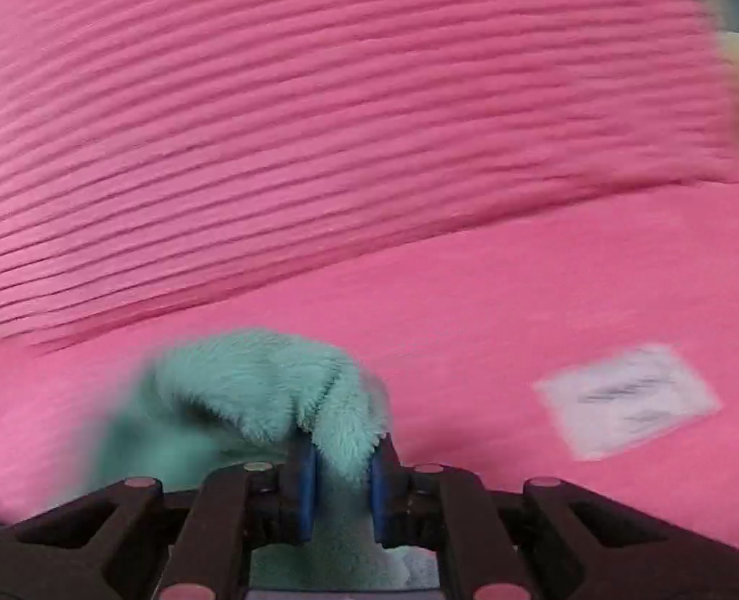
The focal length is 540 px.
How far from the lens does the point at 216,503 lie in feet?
0.259

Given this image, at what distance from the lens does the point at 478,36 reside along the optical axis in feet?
1.414

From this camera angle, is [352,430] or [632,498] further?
[632,498]

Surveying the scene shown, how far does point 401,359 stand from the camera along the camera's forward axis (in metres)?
0.352

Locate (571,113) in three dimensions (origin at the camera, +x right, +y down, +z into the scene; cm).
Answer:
(18.6, -17.3, 45.3)

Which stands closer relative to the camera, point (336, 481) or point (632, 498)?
point (336, 481)

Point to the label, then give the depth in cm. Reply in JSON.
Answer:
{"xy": [627, 402], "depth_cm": 26.3}

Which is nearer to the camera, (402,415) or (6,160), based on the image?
(402,415)

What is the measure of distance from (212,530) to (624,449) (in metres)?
0.227

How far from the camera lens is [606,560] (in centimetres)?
6.0

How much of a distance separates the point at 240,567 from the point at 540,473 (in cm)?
21.0

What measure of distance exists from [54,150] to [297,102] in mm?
233

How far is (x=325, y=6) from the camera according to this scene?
0.418 m

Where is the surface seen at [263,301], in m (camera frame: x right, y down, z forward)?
(-0.095, 0.001, 0.477)

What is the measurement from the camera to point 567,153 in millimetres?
462

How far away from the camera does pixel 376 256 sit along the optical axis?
49.1 cm

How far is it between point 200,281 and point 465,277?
0.785 feet

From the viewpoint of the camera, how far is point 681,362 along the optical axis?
27.4 centimetres

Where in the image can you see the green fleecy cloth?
[280,402]
